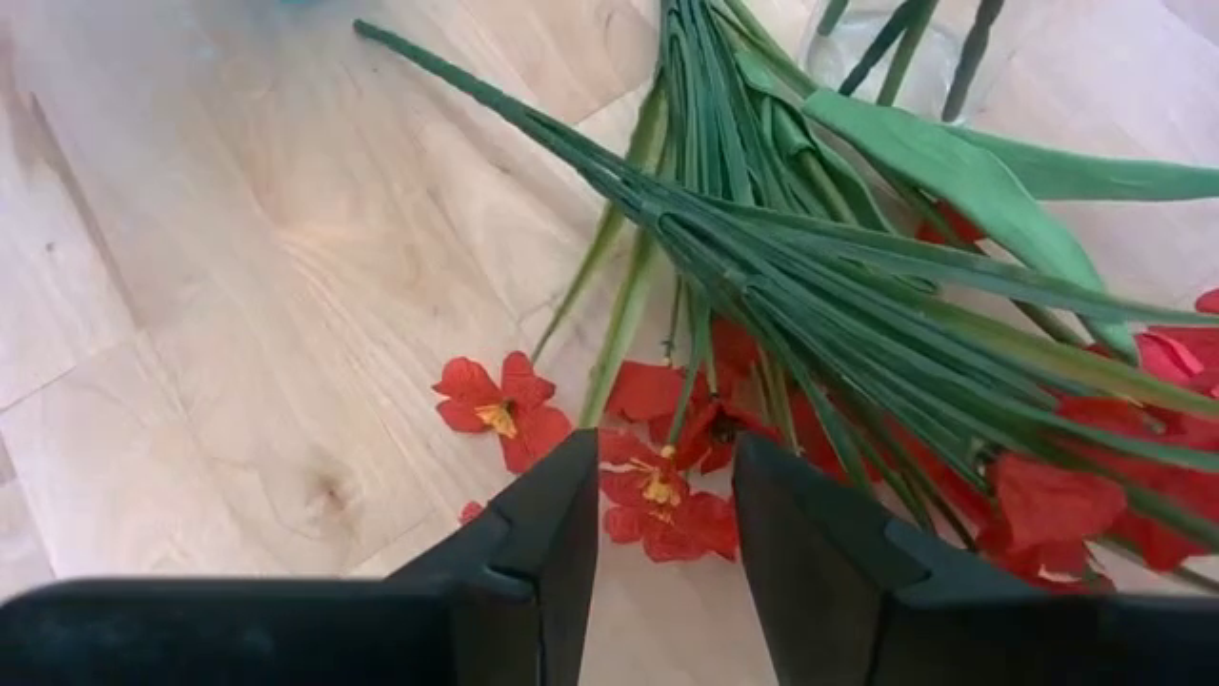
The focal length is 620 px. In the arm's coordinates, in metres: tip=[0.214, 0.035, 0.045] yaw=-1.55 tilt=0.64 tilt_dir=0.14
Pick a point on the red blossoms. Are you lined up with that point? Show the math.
Red blossoms: at (656, 484)
Where the gripper would land if lowered vertically: (669, 474)
Offset right in the image ≈ -0.003 m
Offset up in the image ≈ -0.002 m
Image right, in the arm's axes = (cos(yaw), sin(yaw)) = (cos(-1.55), sin(-1.55)) = (0.021, -1.000)
Image up, in the arm's axes = (-sin(yaw), cos(yaw)) = (1.000, 0.021)
Move = offset right * image right + offset up * image up = -0.003 * (0.021, -1.000) + (-0.002) * (1.000, 0.021) = (-0.002, 0.003) m
Goal = tip + move = (0.214, 0.035) + (-0.002, 0.003) = (0.212, 0.038) m
Distance to move = sqrt((-0.002)^2 + 0.003^2) = 0.004 m
Lined up (within 0.02 m)? 0.004 < 0.02, so yes
